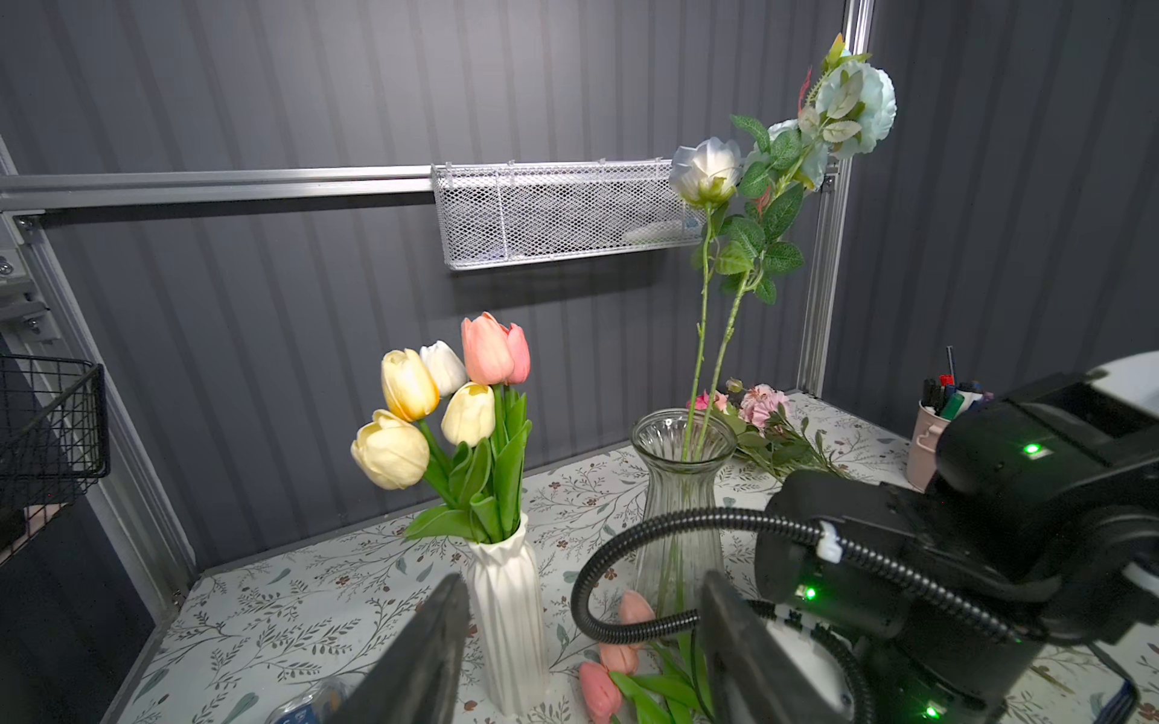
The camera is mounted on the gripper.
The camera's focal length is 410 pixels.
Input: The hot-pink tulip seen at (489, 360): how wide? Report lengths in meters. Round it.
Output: Looks like 0.03 meters.
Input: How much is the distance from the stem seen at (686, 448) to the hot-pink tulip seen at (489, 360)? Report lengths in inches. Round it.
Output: It's about 9 inches.
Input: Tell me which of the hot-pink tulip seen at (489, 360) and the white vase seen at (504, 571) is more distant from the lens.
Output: The white vase is more distant.
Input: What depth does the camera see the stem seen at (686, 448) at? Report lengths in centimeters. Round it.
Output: 41 centimeters.
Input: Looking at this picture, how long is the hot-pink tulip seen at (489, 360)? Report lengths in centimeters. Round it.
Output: 4 centimeters or so.
